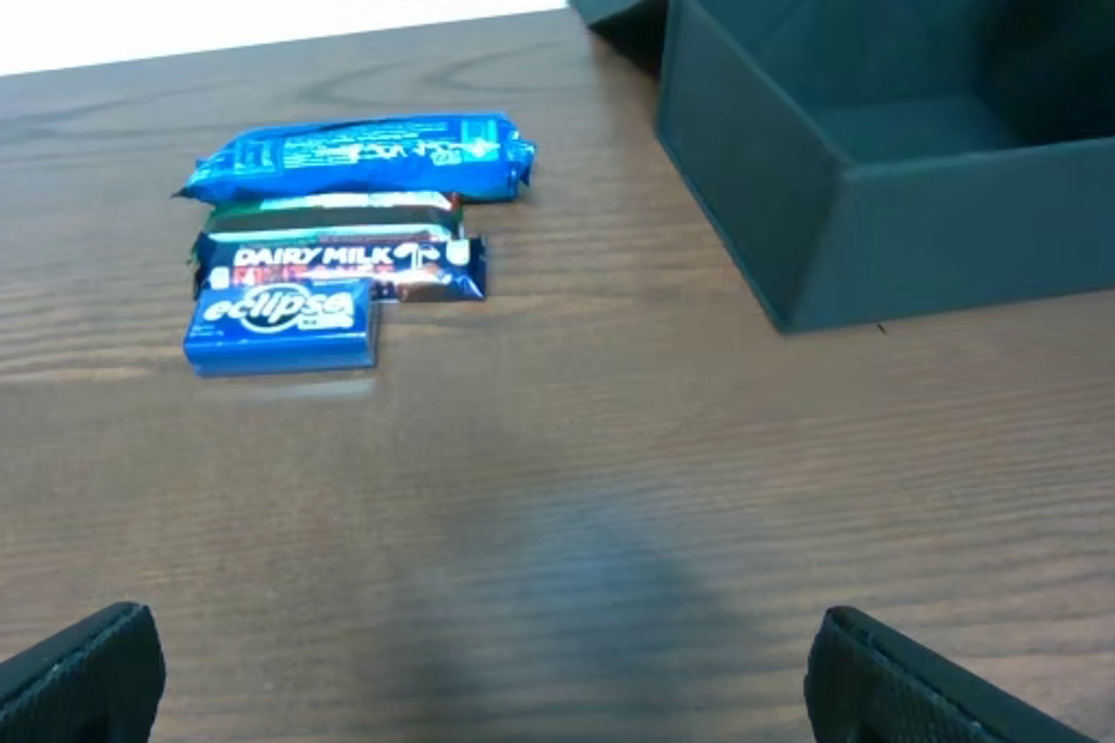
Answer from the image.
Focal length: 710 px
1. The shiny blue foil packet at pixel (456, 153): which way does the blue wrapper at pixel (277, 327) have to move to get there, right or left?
Right
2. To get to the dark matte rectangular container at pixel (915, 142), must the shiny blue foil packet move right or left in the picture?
Right
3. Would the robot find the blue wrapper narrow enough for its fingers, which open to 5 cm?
Yes
